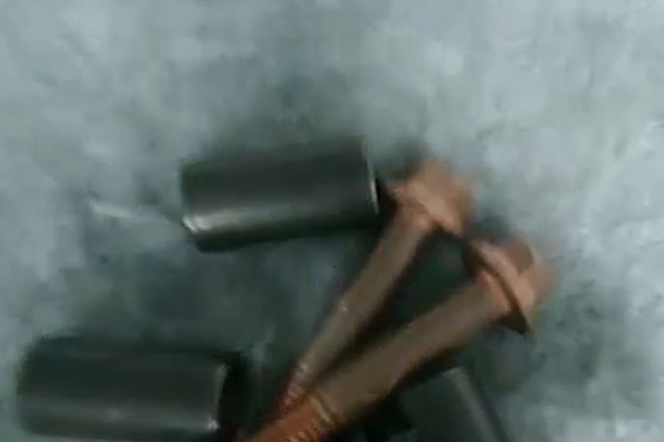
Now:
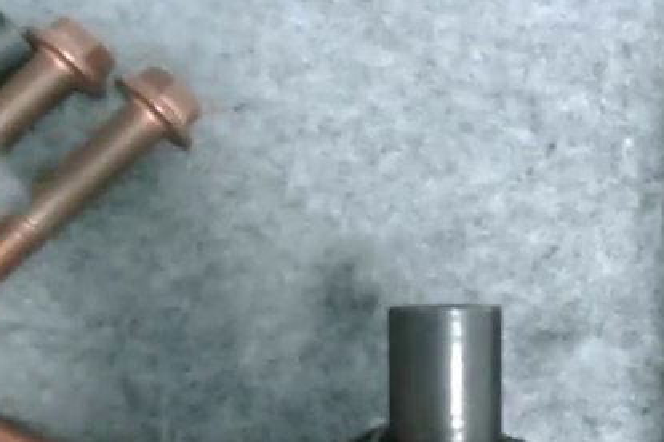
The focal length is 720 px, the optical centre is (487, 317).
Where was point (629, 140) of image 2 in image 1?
out of view
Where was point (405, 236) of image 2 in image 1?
out of view
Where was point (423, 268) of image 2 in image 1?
out of view
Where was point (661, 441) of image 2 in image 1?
out of view
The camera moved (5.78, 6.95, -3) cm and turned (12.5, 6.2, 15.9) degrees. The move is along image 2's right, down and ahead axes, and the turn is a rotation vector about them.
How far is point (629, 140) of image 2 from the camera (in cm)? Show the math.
Same point in image 1: out of view, so can't triangulate
Estimated depth ≈ 19.0 cm
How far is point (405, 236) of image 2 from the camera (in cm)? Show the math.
Same point in image 1: out of view, so can't triangulate
Estimated depth ≈ 17.0 cm
